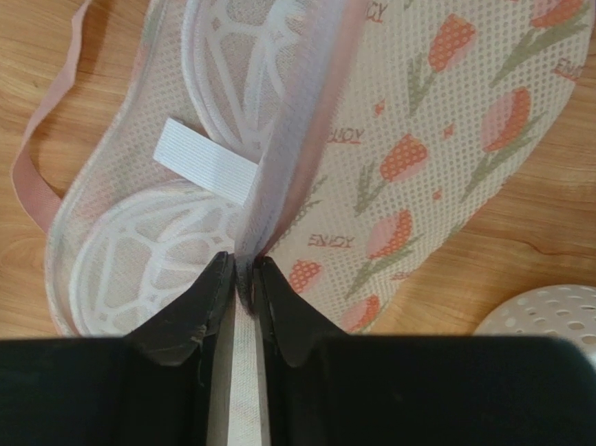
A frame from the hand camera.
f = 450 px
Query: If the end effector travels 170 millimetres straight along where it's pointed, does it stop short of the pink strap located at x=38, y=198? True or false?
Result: False
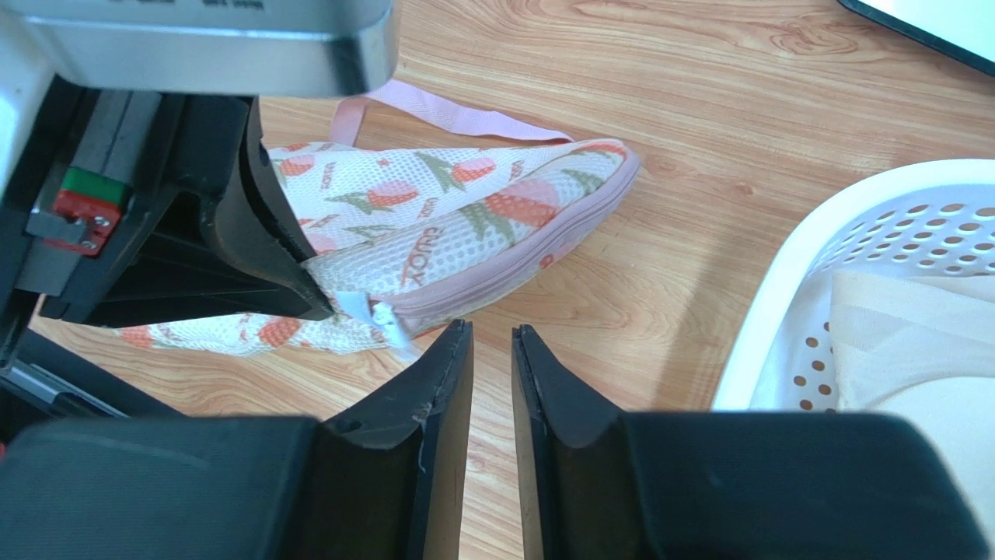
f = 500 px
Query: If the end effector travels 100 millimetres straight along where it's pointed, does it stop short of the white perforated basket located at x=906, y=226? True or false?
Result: False
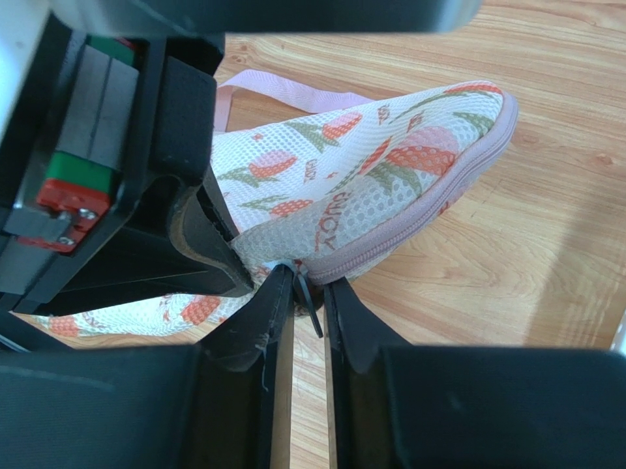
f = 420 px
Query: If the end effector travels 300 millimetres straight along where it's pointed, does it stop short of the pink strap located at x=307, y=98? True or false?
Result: False
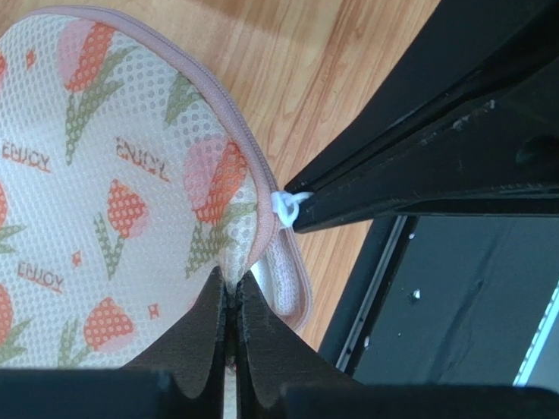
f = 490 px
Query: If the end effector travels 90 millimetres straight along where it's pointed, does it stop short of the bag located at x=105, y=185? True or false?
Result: False
